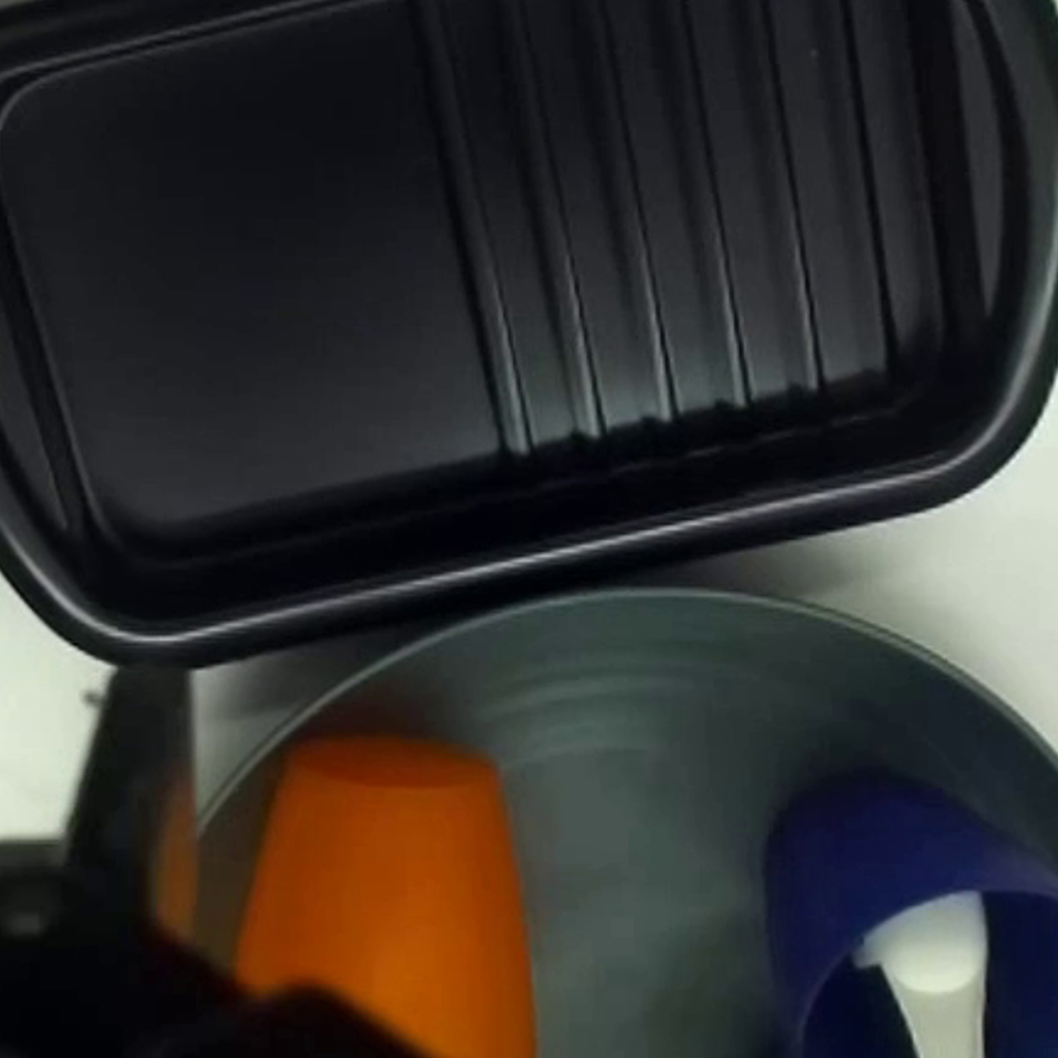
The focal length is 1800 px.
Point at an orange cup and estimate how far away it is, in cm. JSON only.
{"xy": [384, 882], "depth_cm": 40.1}
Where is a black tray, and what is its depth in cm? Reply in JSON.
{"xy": [482, 231], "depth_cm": 40.9}
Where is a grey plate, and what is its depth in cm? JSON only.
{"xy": [659, 705], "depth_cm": 44.6}
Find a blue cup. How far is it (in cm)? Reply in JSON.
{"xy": [875, 845], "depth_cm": 40.2}
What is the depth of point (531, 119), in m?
0.400
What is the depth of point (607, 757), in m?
0.452
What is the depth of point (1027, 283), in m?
0.387
